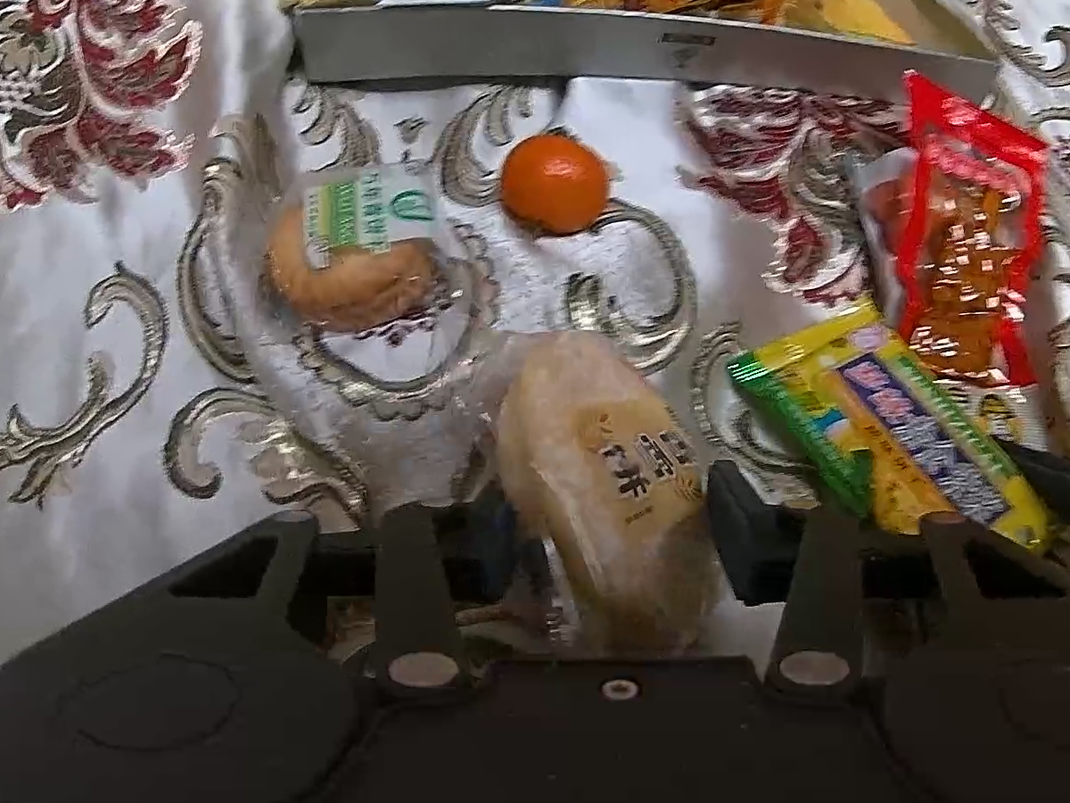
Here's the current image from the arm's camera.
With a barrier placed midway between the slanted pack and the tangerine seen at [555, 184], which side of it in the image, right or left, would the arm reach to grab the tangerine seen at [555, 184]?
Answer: left
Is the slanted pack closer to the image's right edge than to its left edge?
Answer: yes
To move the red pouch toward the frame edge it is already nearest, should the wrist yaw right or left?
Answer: left
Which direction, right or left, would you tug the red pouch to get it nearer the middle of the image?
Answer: left
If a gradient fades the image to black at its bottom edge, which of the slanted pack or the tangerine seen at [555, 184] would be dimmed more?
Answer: the slanted pack
